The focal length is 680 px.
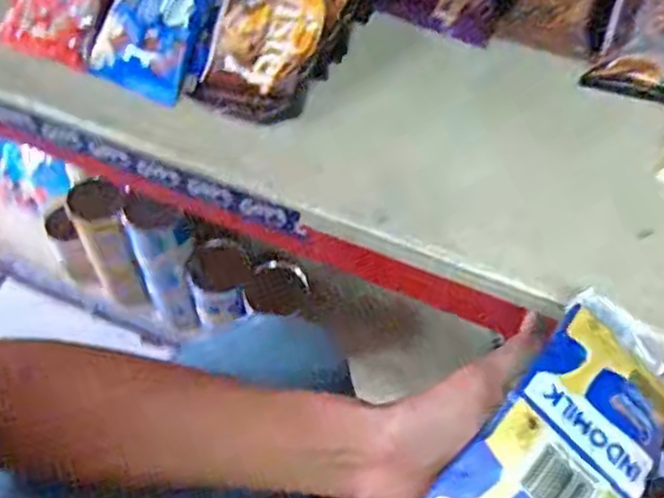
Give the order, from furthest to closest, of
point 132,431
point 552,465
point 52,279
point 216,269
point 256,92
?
point 52,279 > point 216,269 > point 256,92 > point 132,431 > point 552,465

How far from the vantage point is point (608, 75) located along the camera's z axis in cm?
55.7

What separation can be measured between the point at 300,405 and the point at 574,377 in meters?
0.151

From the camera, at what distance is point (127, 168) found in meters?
0.563

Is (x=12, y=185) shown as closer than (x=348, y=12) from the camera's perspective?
No

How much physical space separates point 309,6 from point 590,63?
0.784 feet

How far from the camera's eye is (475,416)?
363 mm

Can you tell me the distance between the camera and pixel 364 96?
1.805 ft

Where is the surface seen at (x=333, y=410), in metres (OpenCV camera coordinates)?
(0.000, 0.089, 0.376)

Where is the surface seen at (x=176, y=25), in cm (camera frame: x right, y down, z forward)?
(-12.8, -18.5, 54.8)

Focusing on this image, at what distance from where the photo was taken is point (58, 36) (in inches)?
22.46

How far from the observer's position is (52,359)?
0.396 metres

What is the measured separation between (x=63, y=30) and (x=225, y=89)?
0.158 meters

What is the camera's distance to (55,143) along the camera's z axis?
1.851 feet

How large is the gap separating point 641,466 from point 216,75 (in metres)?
0.404

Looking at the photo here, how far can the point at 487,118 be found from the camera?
0.566 metres

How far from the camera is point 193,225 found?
743mm

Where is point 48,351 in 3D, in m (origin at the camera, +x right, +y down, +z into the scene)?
(-0.168, 0.061, 0.398)

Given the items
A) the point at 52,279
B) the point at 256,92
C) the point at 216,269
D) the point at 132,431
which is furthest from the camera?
the point at 52,279

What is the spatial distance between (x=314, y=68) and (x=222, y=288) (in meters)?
0.357

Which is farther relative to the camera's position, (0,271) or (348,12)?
(0,271)

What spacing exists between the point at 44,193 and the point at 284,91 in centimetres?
57.5

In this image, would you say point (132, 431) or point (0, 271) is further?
point (0, 271)
